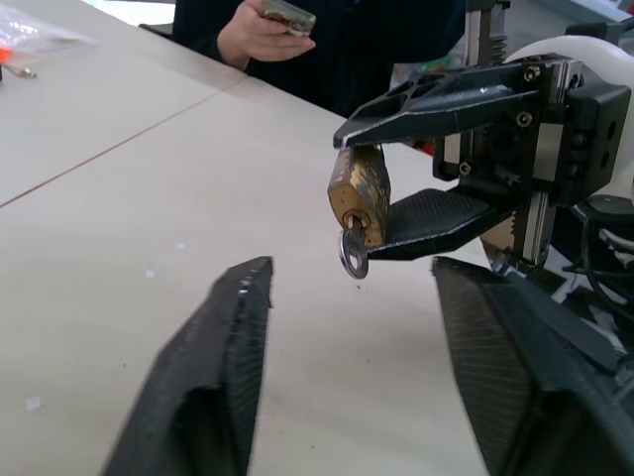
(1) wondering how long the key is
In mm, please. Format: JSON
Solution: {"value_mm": 16}
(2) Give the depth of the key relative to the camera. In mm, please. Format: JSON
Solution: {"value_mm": 100}
